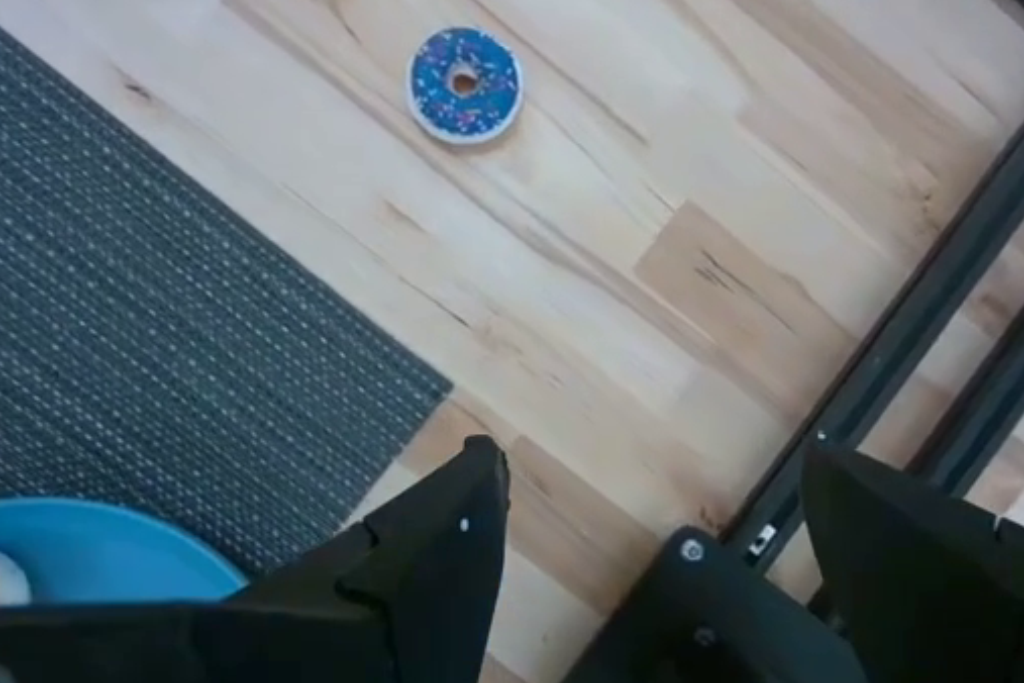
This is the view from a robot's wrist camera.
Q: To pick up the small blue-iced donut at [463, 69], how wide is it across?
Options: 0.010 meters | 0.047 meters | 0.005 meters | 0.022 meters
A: 0.047 meters
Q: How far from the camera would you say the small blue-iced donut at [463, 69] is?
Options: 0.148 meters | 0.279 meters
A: 0.279 meters
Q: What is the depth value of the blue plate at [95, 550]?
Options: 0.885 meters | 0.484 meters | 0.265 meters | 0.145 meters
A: 0.265 meters
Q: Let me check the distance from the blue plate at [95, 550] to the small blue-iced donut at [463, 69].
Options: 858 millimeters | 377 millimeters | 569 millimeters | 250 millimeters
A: 250 millimeters
